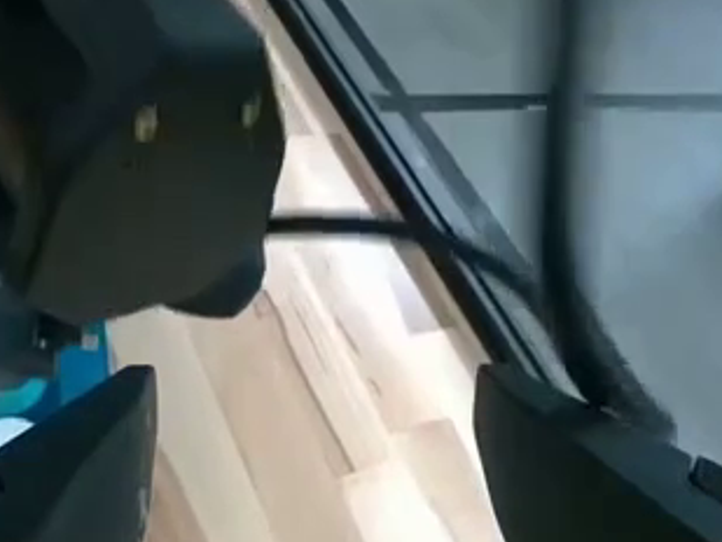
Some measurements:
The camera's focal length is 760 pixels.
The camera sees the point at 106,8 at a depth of 0.126 metres.
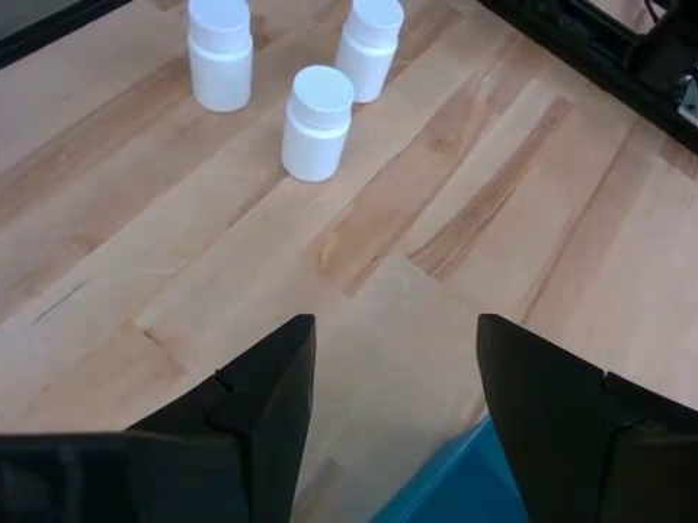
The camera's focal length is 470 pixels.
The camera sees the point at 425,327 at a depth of 0.301 metres.
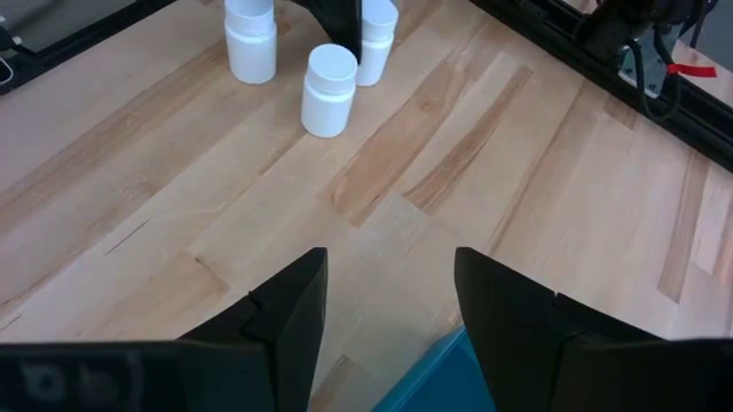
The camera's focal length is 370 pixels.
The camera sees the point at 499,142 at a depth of 0.366 metres.
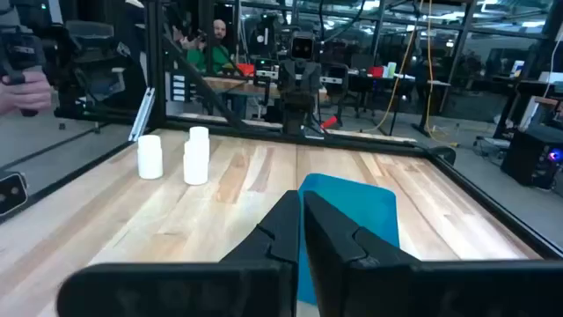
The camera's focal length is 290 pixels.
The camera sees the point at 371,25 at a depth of 4.416 metres.
